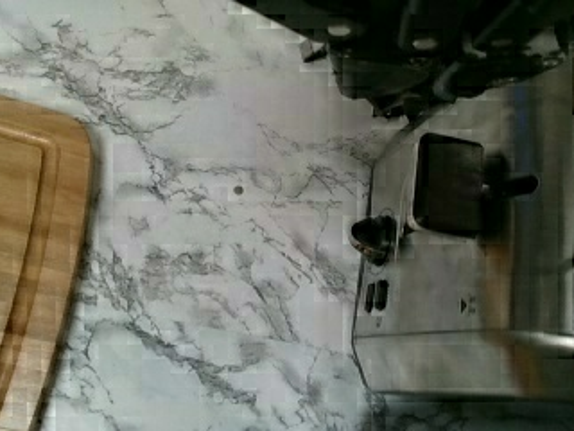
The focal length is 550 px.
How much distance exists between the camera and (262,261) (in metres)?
0.347

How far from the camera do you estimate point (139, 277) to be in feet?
1.074

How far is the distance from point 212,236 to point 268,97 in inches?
4.00

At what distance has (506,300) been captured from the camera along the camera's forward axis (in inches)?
7.86

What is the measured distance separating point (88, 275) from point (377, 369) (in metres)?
0.170

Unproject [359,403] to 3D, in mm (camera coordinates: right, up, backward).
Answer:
(44, -115, -339)

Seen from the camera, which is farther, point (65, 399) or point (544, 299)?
point (65, 399)

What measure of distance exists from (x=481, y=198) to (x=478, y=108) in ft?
0.144

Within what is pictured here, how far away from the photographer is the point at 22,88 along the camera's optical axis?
33.8 centimetres

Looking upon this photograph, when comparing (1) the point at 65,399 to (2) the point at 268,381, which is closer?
(1) the point at 65,399

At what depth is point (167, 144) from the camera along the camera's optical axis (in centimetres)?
34.9

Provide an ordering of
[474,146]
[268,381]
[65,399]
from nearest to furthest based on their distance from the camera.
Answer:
[474,146] < [65,399] < [268,381]

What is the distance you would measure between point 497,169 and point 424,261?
2.39 inches

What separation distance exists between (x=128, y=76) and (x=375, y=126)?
16.8 centimetres

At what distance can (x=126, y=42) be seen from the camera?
0.360 metres

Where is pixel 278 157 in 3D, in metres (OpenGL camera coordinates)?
(-0.005, 0.038, -0.364)

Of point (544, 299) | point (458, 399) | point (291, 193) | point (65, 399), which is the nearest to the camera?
point (544, 299)

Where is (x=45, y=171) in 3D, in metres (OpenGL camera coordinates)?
(-0.134, 0.025, -0.312)

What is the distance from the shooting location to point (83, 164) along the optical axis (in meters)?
0.317

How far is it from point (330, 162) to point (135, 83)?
13.6cm

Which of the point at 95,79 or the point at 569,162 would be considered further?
the point at 95,79

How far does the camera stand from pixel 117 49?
0.357m

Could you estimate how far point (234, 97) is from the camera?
0.366m
